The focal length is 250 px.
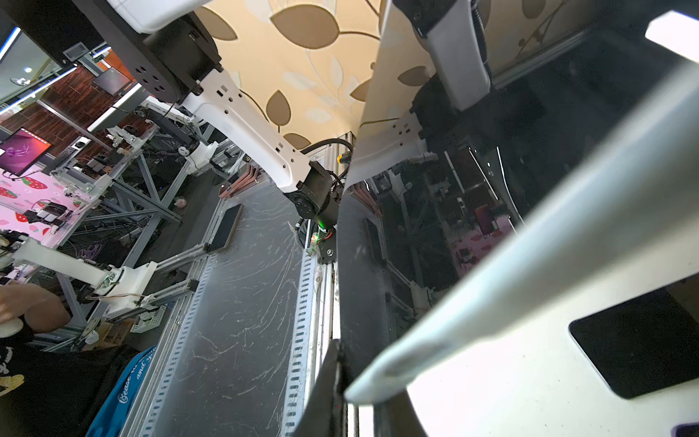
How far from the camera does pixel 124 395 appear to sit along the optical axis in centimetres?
70.4

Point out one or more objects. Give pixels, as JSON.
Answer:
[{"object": "glossy screen", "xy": [454, 189]}]

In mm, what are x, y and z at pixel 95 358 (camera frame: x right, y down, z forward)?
(-840, 434, 781)

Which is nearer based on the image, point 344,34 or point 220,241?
point 344,34

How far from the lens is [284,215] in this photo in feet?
2.219

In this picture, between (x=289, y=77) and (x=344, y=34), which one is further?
(x=289, y=77)

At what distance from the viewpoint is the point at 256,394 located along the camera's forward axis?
0.423 metres

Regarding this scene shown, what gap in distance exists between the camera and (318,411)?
0.200 feet

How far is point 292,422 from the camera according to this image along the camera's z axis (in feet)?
1.216

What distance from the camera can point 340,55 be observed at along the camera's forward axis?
0.605 meters

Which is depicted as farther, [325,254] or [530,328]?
[325,254]

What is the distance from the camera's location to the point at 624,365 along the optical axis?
243mm

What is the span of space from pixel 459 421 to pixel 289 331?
306 mm

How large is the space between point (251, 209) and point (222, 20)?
0.463 meters

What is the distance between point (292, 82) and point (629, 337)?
0.750 meters

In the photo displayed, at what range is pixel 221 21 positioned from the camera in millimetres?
550

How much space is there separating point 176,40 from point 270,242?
43.7 centimetres

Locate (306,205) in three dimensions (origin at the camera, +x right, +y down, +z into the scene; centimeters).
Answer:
(-9.7, -1.3, 46.3)
